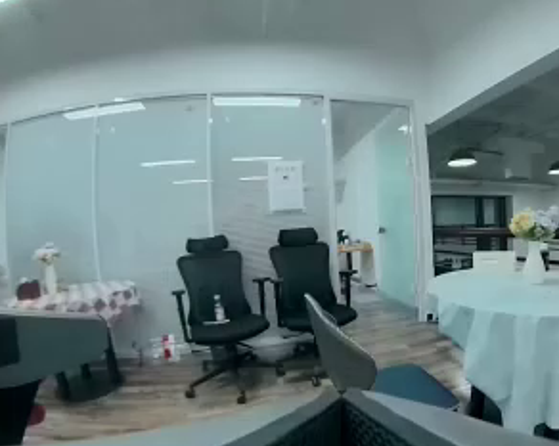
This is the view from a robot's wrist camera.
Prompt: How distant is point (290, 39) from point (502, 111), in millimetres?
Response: ~4596 mm

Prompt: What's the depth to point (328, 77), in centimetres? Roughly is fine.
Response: 275 cm, roughly.

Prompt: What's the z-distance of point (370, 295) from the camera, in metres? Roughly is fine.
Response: Maybe 3.81 m.

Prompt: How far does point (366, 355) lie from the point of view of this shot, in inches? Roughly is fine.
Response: I'd say 28 in.

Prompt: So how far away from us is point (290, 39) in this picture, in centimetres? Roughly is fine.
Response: Approximately 274 cm.

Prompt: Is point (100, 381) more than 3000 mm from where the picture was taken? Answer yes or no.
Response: No

